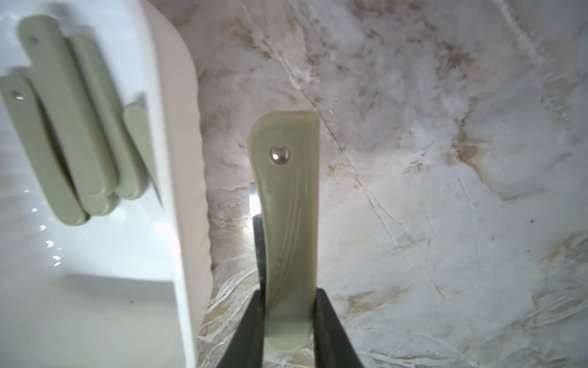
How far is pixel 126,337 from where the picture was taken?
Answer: The camera sees pixel 126,337 at a depth of 0.166 meters.
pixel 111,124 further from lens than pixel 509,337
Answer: no
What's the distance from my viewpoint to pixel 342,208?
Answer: Relative to the camera, pixel 342,208 sits at a depth of 0.165 meters.
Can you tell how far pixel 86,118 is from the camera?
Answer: The camera is separated from pixel 86,118 by 0.134 meters.
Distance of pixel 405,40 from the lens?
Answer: The depth of pixel 405,40 is 0.130 meters.
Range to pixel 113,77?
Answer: In this image, the depth of pixel 113,77 is roughly 0.136 meters.
